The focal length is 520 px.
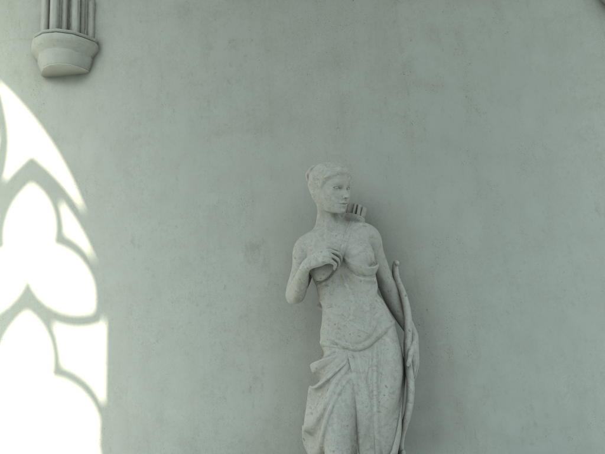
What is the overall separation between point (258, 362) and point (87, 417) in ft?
4.45

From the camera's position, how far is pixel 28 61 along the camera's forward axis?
4.48 metres

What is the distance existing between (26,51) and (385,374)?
156 inches

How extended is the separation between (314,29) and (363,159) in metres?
1.17

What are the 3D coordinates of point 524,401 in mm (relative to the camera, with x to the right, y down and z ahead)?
(1544, 1211, 3647)

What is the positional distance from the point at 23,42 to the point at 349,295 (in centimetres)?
357

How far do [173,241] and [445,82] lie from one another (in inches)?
96.7

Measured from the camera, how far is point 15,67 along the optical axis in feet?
14.7

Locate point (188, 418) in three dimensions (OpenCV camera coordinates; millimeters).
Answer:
(-841, 1411, 3856)

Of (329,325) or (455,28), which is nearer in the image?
(329,325)

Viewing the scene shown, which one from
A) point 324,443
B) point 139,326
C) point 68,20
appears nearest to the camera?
point 324,443

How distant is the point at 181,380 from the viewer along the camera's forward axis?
12.8ft

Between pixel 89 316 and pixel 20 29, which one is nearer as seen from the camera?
pixel 89 316

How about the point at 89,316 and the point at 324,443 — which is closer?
the point at 324,443

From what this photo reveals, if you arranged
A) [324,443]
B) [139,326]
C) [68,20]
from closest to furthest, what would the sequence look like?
[324,443], [139,326], [68,20]

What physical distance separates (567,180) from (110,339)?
3.64 m

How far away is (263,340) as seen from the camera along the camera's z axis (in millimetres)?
3893

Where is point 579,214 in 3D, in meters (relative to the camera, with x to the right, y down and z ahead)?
(2.02, -0.09, 3.82)

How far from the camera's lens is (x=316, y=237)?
3.55 metres

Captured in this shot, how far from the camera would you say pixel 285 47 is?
4263 mm

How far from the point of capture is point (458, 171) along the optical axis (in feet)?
13.0

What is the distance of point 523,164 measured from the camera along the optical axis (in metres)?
3.92

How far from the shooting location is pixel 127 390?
3.93 m
